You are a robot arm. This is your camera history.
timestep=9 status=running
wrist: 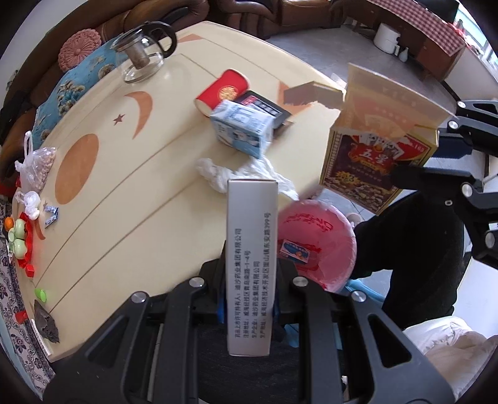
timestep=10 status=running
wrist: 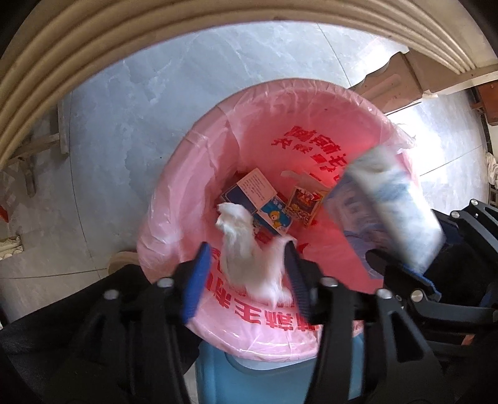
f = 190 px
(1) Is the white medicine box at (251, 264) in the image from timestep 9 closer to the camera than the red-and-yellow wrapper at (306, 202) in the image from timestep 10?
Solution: Yes.
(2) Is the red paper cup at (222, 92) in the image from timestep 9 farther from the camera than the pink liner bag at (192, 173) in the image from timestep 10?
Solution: Yes.
